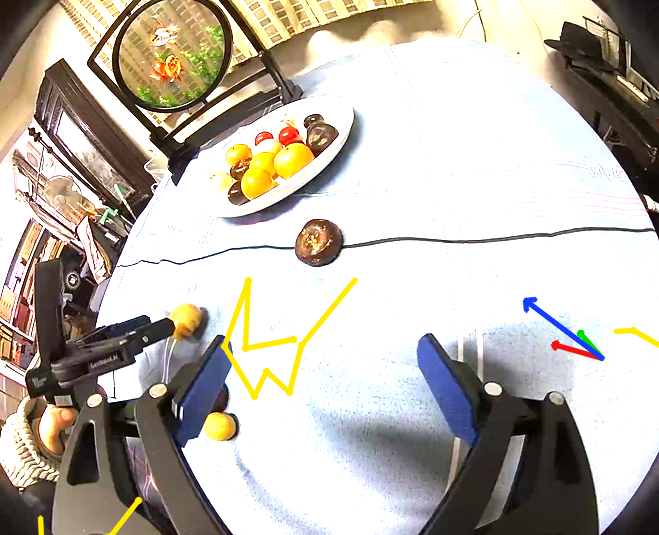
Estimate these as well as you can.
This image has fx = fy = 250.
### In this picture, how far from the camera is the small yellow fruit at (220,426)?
I'd say 6.6 in.

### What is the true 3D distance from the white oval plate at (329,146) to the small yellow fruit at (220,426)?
The distance is about 11.2 in.

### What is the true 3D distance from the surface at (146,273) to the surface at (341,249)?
I get 14.6 in.

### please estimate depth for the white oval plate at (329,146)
About 9.7 in.

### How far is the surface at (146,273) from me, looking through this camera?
Looks like 14.6 in.

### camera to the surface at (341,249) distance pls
Roughly 8.6 in from the viewpoint.

